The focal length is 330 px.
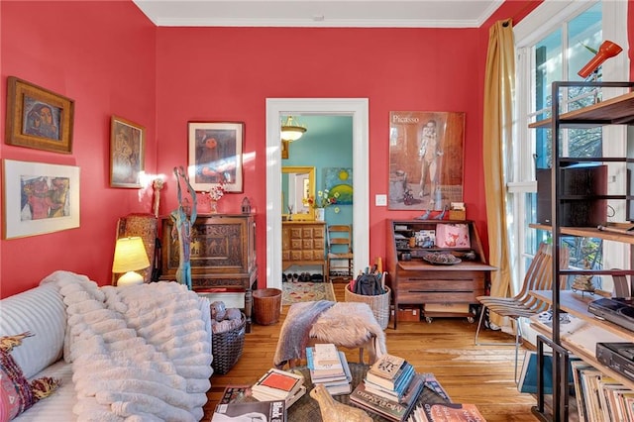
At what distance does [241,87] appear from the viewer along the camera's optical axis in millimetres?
3467

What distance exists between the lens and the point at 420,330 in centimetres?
306

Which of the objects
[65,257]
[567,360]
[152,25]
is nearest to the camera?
[567,360]

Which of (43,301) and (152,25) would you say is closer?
(43,301)

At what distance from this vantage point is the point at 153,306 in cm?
200

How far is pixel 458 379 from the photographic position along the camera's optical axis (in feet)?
7.43

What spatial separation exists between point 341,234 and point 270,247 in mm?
2147

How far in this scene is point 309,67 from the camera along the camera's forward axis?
11.4ft

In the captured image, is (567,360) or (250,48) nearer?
(567,360)

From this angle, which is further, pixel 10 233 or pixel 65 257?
pixel 65 257

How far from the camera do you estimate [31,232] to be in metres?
1.91

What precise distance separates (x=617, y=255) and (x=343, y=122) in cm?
412

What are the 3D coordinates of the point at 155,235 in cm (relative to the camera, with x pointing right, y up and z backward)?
(-141, -21, -288)

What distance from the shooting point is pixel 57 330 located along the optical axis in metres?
1.70

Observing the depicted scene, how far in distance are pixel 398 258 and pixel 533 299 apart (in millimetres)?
1165

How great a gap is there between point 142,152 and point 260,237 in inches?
55.4

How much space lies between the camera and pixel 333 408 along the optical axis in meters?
1.11

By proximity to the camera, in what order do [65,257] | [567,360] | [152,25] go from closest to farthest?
1. [567,360]
2. [65,257]
3. [152,25]

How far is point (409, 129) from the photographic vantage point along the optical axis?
3.47 meters

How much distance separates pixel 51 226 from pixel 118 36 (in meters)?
1.75

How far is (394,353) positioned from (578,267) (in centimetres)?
145

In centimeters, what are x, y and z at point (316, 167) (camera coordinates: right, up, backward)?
(-1, 71, -543)

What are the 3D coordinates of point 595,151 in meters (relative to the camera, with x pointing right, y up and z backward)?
(1.82, 0.39, -2.16)
